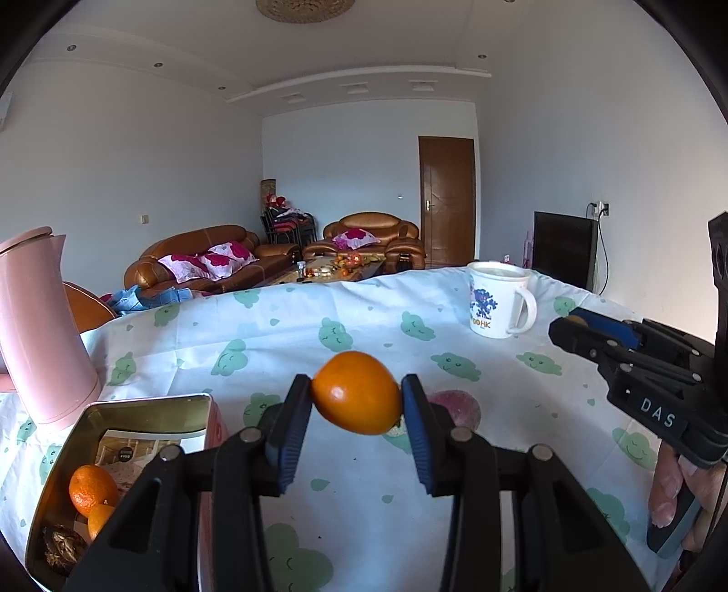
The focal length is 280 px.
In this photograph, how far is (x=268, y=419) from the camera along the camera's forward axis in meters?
0.09

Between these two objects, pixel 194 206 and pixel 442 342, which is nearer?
pixel 442 342

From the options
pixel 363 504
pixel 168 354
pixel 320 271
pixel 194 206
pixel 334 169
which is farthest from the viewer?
pixel 334 169

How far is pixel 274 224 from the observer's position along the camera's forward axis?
3.86m

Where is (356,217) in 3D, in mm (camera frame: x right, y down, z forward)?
(-5, -1334, 3817)

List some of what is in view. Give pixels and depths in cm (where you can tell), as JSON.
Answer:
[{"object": "purple fruit", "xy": [457, 405], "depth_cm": 18.3}, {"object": "dark brown fruit", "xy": [62, 544]}, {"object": "open gold tin", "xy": [146, 403], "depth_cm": 18.5}]

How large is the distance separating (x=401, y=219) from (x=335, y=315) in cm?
396.6

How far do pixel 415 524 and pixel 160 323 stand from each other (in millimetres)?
401

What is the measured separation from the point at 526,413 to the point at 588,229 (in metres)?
1.37

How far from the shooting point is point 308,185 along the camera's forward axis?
4104 mm

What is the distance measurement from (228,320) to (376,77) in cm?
391.5

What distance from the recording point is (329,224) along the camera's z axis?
4.07 meters

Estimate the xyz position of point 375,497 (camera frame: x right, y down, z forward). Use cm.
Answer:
(1.3, 12.7, 16.0)

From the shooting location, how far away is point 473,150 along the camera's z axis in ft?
11.41

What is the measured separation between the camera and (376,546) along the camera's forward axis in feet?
0.40

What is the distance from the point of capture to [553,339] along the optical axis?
14.5cm

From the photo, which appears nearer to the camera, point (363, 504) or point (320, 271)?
point (363, 504)

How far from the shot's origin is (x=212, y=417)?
176mm
